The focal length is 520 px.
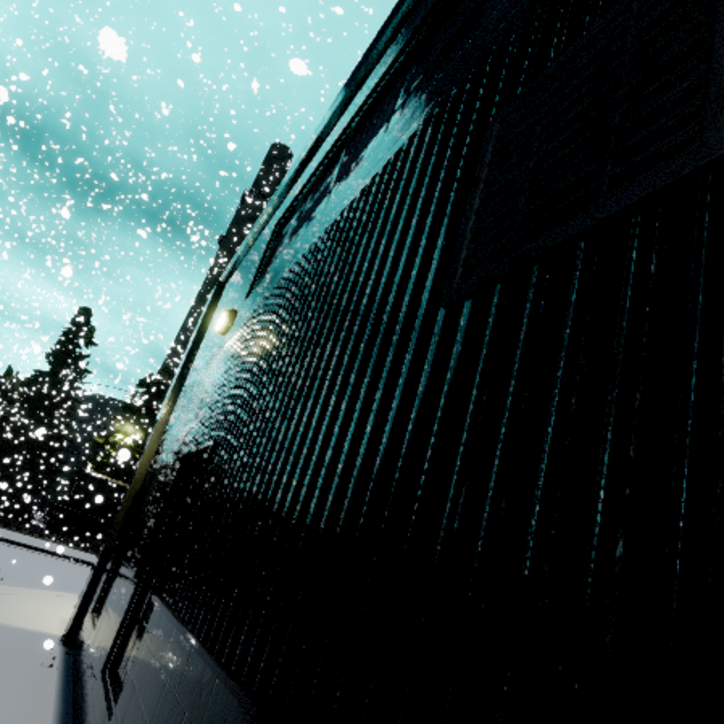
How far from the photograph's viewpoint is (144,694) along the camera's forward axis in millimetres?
3342

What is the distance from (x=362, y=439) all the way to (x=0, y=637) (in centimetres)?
856

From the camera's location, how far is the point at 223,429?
4.92 meters

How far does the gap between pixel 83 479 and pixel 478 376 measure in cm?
3958

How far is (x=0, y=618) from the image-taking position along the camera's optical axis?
8.31m

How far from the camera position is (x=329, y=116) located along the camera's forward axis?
6.93m

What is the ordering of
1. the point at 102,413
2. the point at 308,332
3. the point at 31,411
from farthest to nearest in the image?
1. the point at 102,413
2. the point at 31,411
3. the point at 308,332

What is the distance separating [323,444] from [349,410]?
242mm

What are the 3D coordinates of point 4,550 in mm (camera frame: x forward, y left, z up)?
(19372, 14942, -7838)

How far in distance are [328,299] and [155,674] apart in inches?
115

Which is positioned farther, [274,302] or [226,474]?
[274,302]

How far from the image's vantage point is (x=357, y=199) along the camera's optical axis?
167 inches

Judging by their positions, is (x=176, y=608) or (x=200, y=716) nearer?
(x=200, y=716)

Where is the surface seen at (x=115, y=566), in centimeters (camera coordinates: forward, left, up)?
(828, 430, -356)

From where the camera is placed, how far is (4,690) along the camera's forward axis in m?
5.36

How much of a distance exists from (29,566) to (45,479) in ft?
61.0

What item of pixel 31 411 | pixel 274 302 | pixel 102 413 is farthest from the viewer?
pixel 102 413

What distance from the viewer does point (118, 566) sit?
8312mm

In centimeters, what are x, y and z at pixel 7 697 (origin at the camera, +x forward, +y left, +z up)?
(523, 411, -388)

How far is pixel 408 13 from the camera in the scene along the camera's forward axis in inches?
222

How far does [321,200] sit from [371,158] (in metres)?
2.10

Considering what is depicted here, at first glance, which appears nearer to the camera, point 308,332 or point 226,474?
point 308,332

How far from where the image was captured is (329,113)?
695 centimetres
